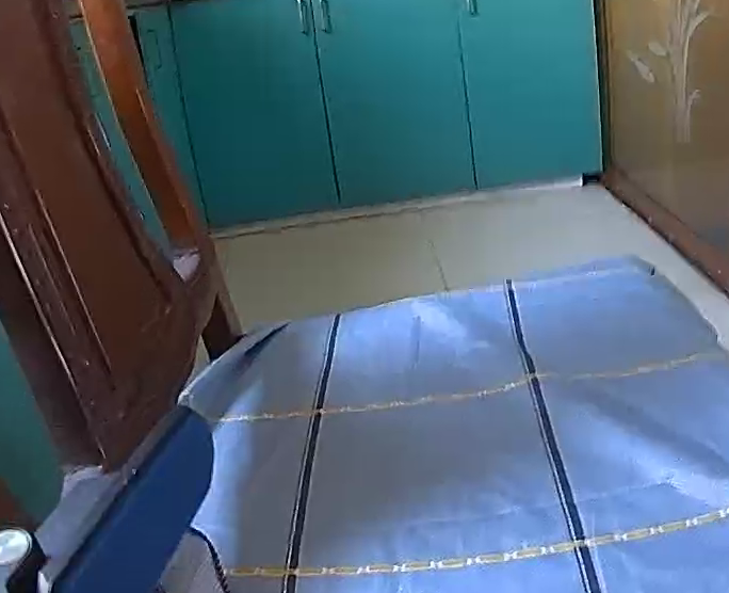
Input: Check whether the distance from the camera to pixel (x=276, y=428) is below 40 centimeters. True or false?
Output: False
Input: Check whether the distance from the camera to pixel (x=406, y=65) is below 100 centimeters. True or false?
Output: False
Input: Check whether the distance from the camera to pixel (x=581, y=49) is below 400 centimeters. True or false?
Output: True
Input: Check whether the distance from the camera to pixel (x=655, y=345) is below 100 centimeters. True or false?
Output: True
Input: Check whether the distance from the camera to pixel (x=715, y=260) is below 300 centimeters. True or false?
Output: True
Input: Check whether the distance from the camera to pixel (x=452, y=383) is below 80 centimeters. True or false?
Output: True
